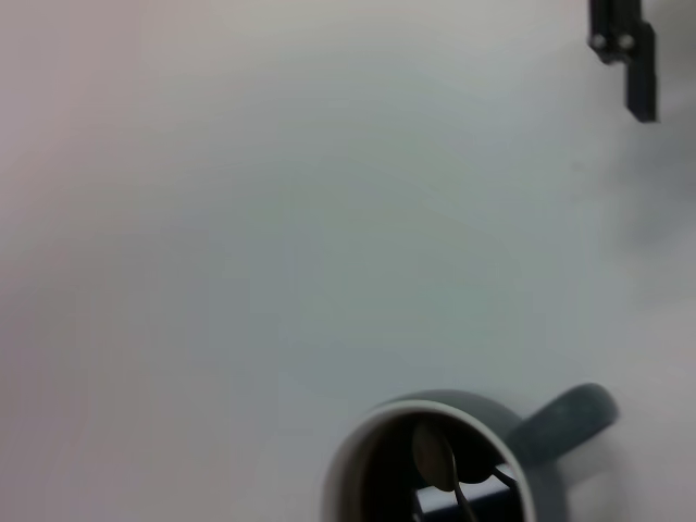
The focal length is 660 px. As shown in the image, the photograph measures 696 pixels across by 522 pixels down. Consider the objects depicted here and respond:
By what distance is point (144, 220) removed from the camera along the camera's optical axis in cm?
38.5

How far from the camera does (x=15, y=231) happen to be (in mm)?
426

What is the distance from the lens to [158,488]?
342 mm

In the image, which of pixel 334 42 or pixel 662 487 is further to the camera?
pixel 334 42

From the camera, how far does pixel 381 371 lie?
0.309 m

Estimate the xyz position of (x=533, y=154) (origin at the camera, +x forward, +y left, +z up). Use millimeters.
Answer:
(306, -88, 50)

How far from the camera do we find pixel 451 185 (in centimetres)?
31.7

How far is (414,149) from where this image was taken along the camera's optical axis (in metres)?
0.329

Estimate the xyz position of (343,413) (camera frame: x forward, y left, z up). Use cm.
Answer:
(31.2, -0.1, -7.1)

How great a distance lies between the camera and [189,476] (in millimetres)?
337

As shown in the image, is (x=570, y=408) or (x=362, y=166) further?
(x=362, y=166)

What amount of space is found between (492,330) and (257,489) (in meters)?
0.136

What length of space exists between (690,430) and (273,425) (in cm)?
18.1

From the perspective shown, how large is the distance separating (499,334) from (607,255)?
2.22 inches

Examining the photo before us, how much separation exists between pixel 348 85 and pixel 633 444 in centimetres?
21.8

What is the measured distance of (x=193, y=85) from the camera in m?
0.394

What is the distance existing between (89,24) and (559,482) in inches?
15.50

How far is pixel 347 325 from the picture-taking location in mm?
321

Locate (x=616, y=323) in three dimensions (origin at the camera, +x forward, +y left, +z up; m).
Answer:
(0.277, -0.114, -0.025)

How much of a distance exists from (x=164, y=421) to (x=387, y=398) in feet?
0.407
